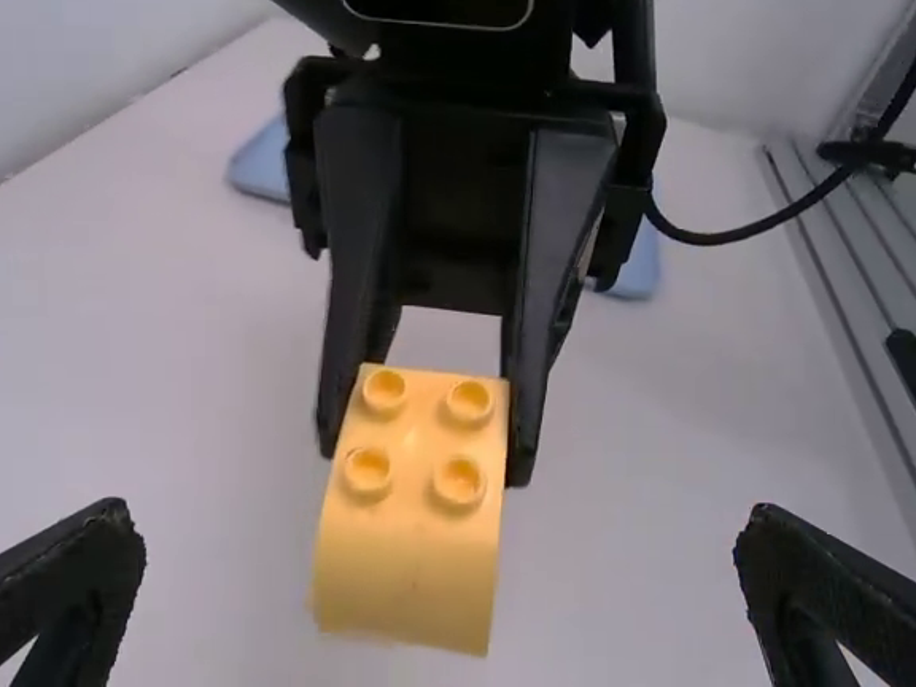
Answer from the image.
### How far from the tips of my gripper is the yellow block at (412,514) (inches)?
~0.4 inches

